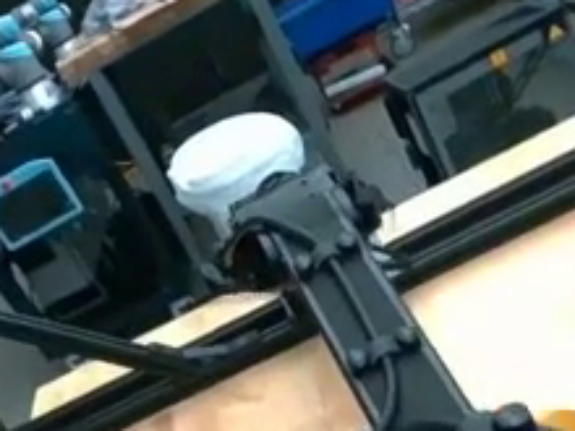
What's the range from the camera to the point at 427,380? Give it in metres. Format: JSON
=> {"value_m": 0.37}
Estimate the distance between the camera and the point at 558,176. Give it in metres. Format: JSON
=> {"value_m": 0.86}
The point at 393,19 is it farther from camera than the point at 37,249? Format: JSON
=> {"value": true}
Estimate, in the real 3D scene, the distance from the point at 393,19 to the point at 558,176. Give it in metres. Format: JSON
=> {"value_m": 3.09}
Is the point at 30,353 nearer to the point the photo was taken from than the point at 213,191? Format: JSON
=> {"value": false}
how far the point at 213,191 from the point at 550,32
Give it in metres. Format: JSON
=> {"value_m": 1.00}
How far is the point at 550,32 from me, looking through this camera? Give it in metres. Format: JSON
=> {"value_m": 2.49}
